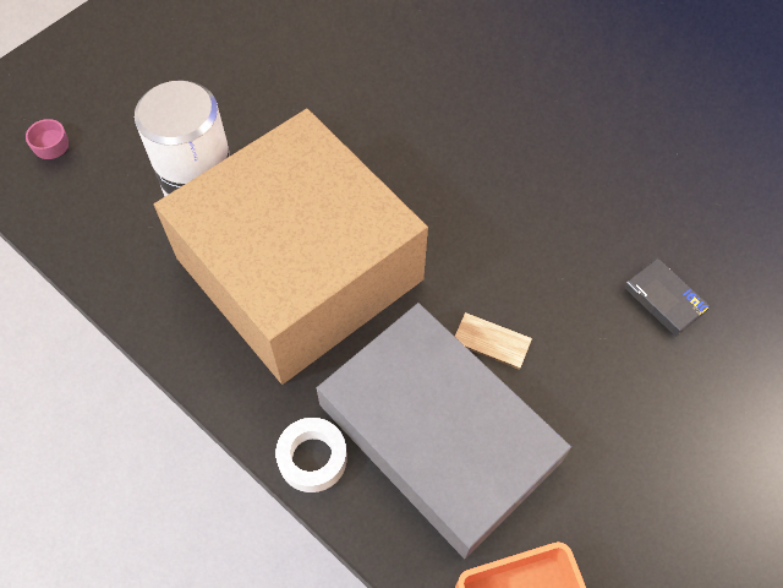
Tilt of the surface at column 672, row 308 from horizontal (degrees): 0
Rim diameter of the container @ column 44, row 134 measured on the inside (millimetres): 32
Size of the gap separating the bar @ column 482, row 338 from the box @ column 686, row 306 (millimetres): 99
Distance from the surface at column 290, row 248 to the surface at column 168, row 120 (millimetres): 142
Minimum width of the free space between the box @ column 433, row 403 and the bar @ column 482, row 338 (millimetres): 9
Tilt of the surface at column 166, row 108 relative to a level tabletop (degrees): 0
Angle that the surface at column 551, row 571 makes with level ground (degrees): 1
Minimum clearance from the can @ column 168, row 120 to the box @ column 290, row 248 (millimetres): 7
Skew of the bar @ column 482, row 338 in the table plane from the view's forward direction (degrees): 67
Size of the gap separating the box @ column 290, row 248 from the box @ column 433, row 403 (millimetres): 28
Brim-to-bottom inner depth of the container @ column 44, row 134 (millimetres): 13
